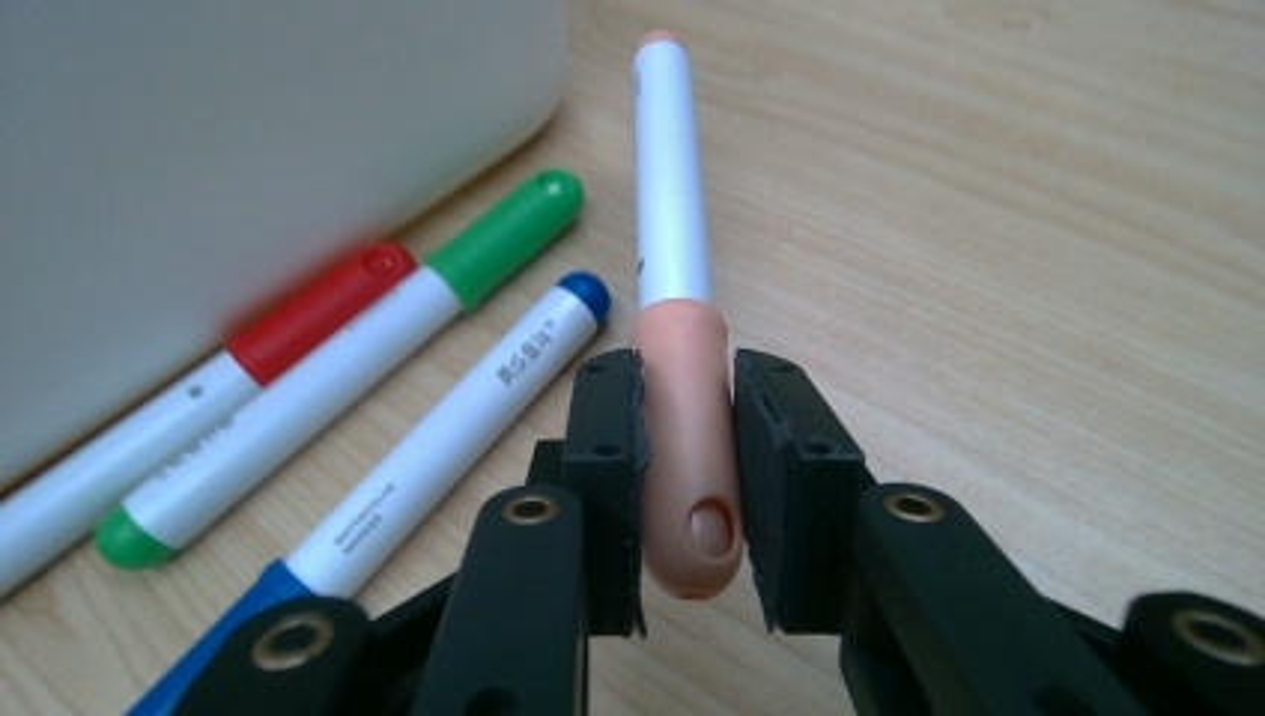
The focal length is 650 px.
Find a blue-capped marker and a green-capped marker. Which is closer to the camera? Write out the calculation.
Blue-capped marker: pixel (344, 550), depth ≈ 12.5 cm
Green-capped marker: pixel (532, 216), depth ≈ 16.6 cm
Comparison: 12.5 < 16.6
Closer to the camera: blue-capped marker
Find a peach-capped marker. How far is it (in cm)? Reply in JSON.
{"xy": [690, 523], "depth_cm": 8.6}
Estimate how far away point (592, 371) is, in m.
0.092
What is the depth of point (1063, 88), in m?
0.197
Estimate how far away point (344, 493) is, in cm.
14.4
